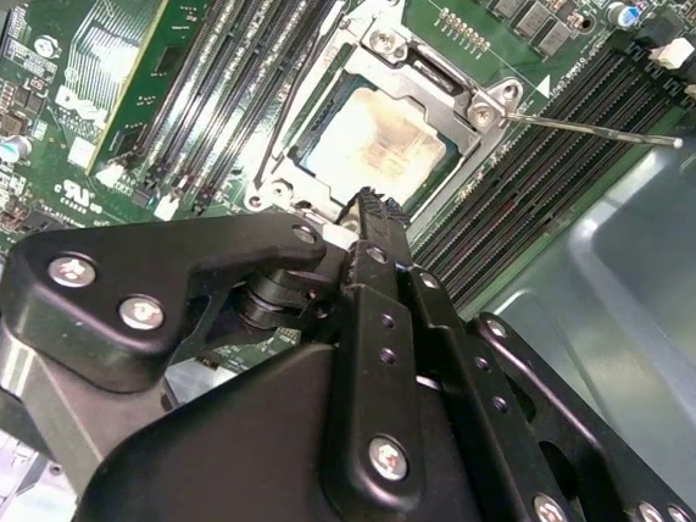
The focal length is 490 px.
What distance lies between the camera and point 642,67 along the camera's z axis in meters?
0.170

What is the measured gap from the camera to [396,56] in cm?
16.9

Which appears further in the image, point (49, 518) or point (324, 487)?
point (49, 518)

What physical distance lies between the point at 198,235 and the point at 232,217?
0.043ft

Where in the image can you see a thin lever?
[595,131]

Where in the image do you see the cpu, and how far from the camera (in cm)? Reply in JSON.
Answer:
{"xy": [372, 143], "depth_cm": 18.2}

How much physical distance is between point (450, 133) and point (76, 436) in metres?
0.157

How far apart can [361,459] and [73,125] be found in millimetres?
182

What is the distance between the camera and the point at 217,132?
0.185 metres

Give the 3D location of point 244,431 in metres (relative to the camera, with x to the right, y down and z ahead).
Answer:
(-0.014, 0.023, 0.064)

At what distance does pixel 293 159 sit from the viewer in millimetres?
187

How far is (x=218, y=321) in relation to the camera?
4.03 inches

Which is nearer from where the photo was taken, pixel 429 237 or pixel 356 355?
pixel 356 355

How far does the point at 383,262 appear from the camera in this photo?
0.127 metres

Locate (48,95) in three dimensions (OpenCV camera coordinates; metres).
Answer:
(-0.114, -0.063, 0.178)

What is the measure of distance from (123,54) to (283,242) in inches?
4.62

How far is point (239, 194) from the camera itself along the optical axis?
0.660 feet

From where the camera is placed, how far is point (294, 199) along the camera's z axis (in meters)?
0.197

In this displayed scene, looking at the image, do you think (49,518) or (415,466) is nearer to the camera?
(415,466)
